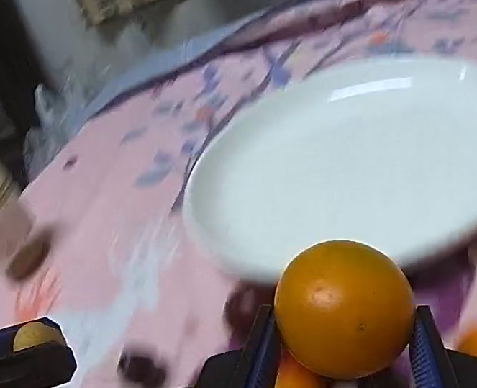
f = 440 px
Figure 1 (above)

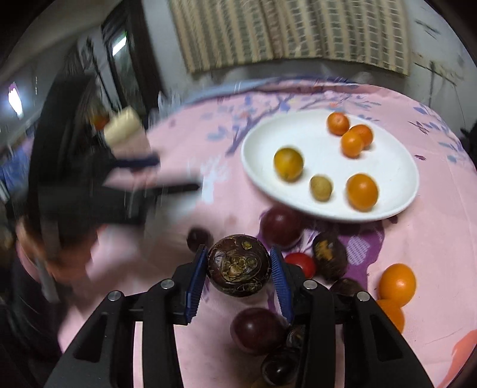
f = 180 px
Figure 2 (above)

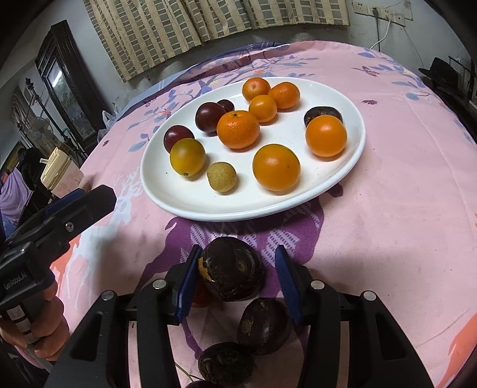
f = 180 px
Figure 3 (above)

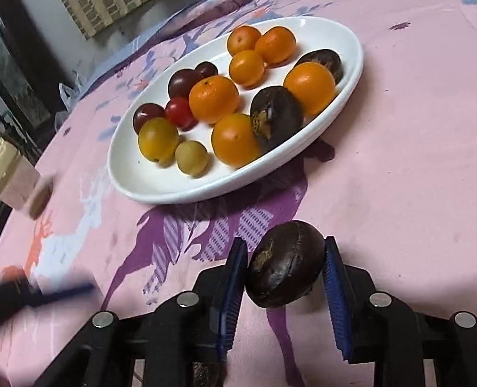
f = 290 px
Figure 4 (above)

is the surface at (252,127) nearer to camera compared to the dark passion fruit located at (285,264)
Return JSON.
{"estimate": false}
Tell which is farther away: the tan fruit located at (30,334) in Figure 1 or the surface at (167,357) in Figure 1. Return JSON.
{"estimate": "surface at (167,357) in Figure 1"}
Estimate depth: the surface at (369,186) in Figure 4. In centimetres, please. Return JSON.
{"estimate_cm": 15.5}
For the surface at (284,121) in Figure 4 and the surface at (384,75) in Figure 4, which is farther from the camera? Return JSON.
{"estimate": "surface at (384,75) in Figure 4"}
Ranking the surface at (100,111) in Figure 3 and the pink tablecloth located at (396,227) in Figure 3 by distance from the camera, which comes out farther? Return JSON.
{"estimate": "surface at (100,111) in Figure 3"}
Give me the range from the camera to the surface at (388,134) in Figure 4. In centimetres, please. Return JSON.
{"estimate_cm": 16.6}
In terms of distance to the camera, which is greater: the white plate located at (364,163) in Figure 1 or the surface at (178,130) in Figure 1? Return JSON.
{"estimate": "surface at (178,130) in Figure 1"}
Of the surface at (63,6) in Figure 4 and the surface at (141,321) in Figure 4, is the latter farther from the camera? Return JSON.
{"estimate": false}
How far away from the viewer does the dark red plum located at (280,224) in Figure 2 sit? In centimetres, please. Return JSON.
{"estimate_cm": 15.4}
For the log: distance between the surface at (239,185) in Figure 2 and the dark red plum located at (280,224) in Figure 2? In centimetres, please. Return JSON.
{"estimate_cm": 10.5}
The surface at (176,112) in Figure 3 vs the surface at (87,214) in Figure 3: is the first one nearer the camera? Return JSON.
{"estimate": false}
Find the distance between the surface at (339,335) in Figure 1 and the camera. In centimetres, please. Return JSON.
{"estimate_cm": 10.0}
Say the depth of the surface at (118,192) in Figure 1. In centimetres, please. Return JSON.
{"estimate_cm": 47.2}
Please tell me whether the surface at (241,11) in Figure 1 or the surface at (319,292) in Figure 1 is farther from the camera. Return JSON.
{"estimate": "surface at (241,11) in Figure 1"}
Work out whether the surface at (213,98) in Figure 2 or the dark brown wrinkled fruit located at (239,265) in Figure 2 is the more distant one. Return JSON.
{"estimate": "surface at (213,98) in Figure 2"}
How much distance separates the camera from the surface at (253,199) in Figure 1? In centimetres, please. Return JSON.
{"estimate_cm": 33.8}
